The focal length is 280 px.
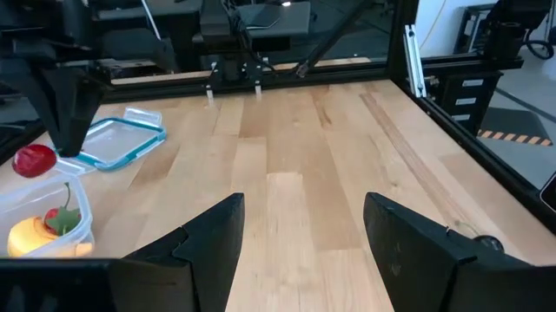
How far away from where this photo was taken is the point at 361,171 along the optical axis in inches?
14.70

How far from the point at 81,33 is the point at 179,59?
745 millimetres

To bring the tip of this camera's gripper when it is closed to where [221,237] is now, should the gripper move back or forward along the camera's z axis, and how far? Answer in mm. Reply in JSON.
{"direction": "back", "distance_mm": 33}

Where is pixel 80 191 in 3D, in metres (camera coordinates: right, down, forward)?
(-0.216, 0.036, 0.300)

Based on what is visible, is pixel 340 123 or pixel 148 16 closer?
pixel 340 123

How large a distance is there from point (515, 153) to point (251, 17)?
1.774 meters

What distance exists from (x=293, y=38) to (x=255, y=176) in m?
0.633

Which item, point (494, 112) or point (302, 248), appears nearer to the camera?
point (302, 248)

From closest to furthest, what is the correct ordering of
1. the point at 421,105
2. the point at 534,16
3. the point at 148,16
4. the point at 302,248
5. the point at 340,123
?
the point at 302,248, the point at 340,123, the point at 421,105, the point at 534,16, the point at 148,16

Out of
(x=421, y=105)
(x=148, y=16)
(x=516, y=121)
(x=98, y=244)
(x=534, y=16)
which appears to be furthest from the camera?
(x=516, y=121)

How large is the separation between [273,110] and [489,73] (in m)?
0.495

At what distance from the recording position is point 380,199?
98 millimetres

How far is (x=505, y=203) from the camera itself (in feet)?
1.020

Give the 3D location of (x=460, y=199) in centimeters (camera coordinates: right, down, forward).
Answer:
(20.6, 4.7, 32.0)

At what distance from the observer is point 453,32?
3.065 m

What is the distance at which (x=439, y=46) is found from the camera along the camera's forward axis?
123.41 inches

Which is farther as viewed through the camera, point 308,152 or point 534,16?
point 534,16

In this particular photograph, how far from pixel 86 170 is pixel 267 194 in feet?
0.923

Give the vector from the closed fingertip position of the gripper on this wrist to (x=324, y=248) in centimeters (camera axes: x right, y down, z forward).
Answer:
(3.3, 7.0, 16.9)

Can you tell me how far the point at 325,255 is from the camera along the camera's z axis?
0.272 metres

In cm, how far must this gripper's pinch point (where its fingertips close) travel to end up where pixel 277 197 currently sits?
23.7

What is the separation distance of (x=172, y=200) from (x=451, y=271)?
340 millimetres

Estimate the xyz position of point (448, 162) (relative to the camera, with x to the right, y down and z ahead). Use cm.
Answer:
(22.6, 0.5, 37.6)

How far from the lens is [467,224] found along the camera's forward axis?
29.0 cm

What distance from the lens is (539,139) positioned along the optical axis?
5.975 feet

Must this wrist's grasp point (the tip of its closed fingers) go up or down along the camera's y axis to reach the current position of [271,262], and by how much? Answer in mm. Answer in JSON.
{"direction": "down", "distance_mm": 80}

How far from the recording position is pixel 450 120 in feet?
1.516
